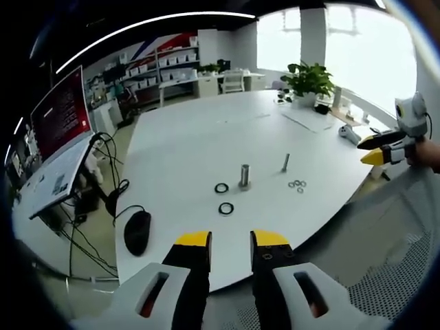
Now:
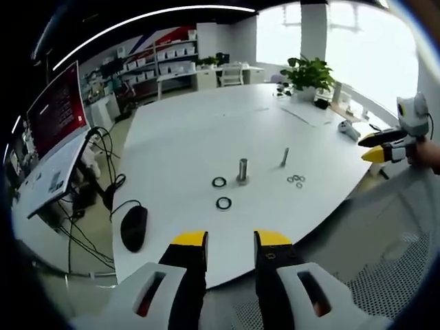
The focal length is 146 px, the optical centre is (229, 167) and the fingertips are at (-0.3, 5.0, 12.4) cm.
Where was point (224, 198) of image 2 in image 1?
[226, 203]
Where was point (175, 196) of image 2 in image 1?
[178, 202]
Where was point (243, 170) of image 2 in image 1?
[244, 176]
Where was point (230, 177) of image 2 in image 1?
[232, 183]
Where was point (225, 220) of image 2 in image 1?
[227, 225]
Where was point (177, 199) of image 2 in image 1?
[179, 204]
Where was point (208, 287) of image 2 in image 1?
[211, 289]
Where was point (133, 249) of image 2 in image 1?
[136, 253]
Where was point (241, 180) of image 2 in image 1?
[243, 186]
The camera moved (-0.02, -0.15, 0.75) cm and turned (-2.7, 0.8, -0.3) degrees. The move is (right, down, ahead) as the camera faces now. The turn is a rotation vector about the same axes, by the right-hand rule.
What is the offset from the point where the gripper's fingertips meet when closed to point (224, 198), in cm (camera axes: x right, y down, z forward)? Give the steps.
In image 1: (226, 203)
Lens distortion: small
With the camera's turn undone = (226, 203) rotated by (2.7, -0.8, 0.3) degrees = (224, 196)
Parallax in y = 196 - 198 = -2 px, too small to triangulate
Estimated depth: about 33.5 cm
Right of the camera = (x - centre x) * depth / focal length = (224 - 229) * 33.5 / 146 = -1.1 cm
Down from the camera = (y - centre y) * depth / focal length = (198 - 167) * 33.5 / 146 = 7.1 cm
Offset = (right, down, depth) - fingertips = (-1.1, 7.1, 33.5) - (-0.3, 5.0, 12.4) = (-0.8, 2.1, 21.1) cm
Between the fingers? no
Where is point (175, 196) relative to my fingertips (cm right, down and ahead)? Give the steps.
In image 1: (178, 202)
Lens distortion: small
With the camera's turn undone = (178, 202) rotated by (2.7, -0.8, 0.3) degrees = (176, 195)
Parallax in x = 176 - 175 = 1 px, too small to triangulate
Estimated depth: about 33.8 cm
Right of the camera: about -13.3 cm
Down from the camera: about 7.4 cm
Offset = (right, down, depth) - fingertips = (-13.3, 7.4, 33.8) - (-0.3, 5.0, 12.4) = (-13.0, 2.4, 21.4) cm
Between the fingers? no
